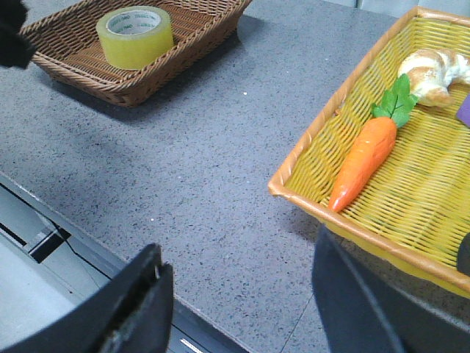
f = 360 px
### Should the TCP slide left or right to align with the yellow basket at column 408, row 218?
Easy: right.

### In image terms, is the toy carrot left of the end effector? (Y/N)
N.

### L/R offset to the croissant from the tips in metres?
About 0.235 meters to the right, I think.

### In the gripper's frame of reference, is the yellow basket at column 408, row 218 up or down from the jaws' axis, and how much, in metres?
You'd move 0.103 meters down.

